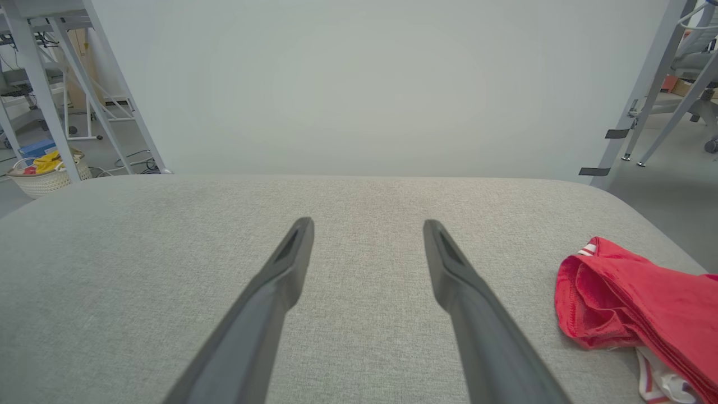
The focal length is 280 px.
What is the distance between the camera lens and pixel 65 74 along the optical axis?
191.6 cm

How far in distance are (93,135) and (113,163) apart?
817 mm

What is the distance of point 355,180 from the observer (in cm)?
48.4

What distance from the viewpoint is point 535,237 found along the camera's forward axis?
0.336 metres

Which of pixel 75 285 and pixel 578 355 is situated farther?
pixel 75 285

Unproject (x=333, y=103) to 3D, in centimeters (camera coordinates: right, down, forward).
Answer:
(-5.8, -22.7, 64.6)

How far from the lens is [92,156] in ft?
5.679

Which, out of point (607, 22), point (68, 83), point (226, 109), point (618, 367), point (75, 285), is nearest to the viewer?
point (618, 367)

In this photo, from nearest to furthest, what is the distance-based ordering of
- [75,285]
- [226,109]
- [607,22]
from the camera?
[75,285] < [607,22] < [226,109]

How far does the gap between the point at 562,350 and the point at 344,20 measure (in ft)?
2.012

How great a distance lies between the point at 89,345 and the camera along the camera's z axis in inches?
9.55

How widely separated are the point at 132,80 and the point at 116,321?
708 millimetres

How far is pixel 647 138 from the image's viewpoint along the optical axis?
1557 millimetres

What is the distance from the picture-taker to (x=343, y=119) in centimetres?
66.5

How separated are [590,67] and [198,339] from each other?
760mm

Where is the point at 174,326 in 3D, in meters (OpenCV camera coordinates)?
(-0.173, 0.119, 0.254)

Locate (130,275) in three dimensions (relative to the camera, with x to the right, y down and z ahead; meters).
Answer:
(-0.260, 0.086, 0.307)

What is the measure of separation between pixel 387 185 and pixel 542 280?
10.02 inches

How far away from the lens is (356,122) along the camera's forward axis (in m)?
0.663

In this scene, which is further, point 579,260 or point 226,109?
point 226,109

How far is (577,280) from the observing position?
0.256 meters

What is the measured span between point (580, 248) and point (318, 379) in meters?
0.320

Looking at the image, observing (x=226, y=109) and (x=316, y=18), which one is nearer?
(x=316, y=18)
